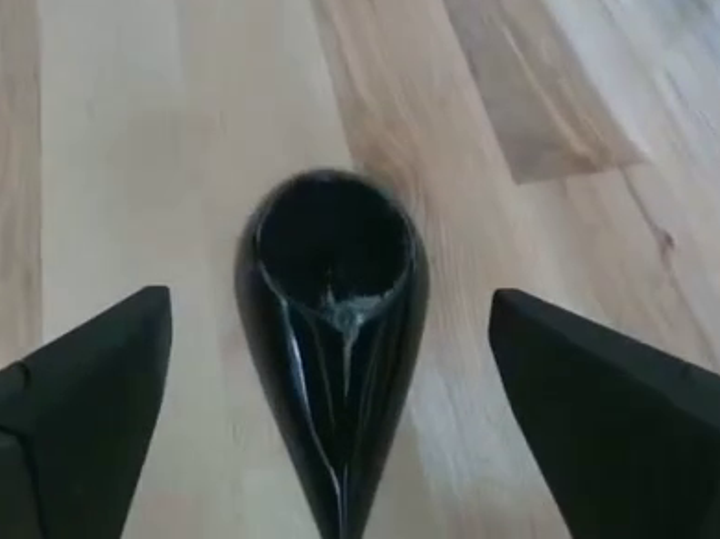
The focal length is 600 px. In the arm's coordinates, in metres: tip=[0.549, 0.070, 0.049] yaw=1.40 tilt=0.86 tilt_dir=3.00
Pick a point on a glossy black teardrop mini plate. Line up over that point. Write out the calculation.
Glossy black teardrop mini plate: at (331, 309)
Spot straight below the gripper: (329, 343)
Offset right in the picture: about 0.001 m
Offset up in the picture: about 0.008 m
Picture right, in the arm's axes = (cos(yaw), sin(yaw)) = (cos(1.40), sin(1.40)) = (0.170, 0.985)
Picture up, in the arm's axes = (-sin(yaw), cos(yaw)) = (-0.985, 0.170)
Move = offset right * picture right + offset up * picture up = 0.001 * (0.170, 0.985) + 0.008 * (-0.985, 0.170) = (-0.008, 0.002) m
New position = tip + move = (0.549, 0.070) + (-0.008, 0.002) = (0.541, 0.072) m
Length of the move = sqrt((-0.008)^2 + 0.002^2) = 0.008 m
Lined up already (within 0.02 m)? 0.008 < 0.02, so yes
